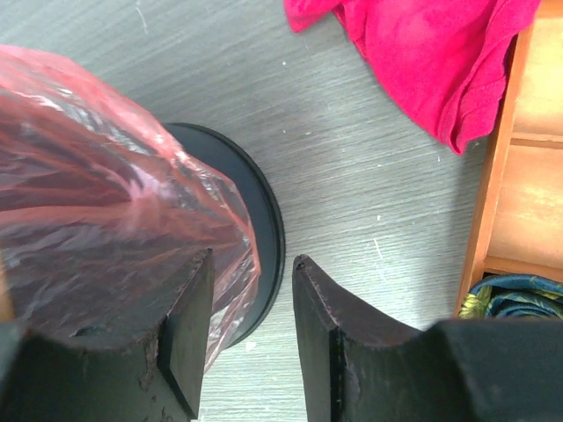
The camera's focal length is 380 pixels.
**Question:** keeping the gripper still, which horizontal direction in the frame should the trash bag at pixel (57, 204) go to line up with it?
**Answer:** right

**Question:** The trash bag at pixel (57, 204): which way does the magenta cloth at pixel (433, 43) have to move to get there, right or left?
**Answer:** left

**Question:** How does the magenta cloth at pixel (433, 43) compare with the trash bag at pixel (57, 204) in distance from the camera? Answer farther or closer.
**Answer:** farther

